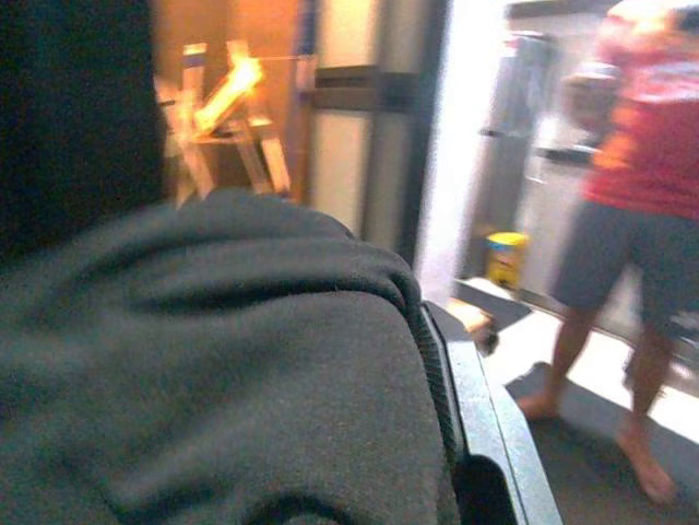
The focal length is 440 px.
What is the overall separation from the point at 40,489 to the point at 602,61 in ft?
4.378

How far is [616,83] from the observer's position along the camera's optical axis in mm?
1073

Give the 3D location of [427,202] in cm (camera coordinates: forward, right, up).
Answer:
(108.2, 18.8, 13.3)

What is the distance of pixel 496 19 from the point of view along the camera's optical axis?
1.054 m

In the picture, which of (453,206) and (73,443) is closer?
(73,443)

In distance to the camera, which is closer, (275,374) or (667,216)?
(275,374)

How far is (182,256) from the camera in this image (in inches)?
3.48

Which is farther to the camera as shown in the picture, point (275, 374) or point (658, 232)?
point (658, 232)

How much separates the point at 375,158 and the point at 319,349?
36.40 inches

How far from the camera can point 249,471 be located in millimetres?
61

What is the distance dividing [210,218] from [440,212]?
1.072m

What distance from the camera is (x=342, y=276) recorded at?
8.6 cm

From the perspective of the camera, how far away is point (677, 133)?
3.203 ft

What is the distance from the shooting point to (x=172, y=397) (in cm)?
7.1

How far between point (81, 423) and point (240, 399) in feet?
0.093

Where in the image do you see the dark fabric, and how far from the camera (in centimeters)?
[218, 362], 7.2 centimeters

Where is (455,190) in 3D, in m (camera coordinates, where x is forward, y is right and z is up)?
(1.150, 0.274, 0.173)

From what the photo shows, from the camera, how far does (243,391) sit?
70 mm
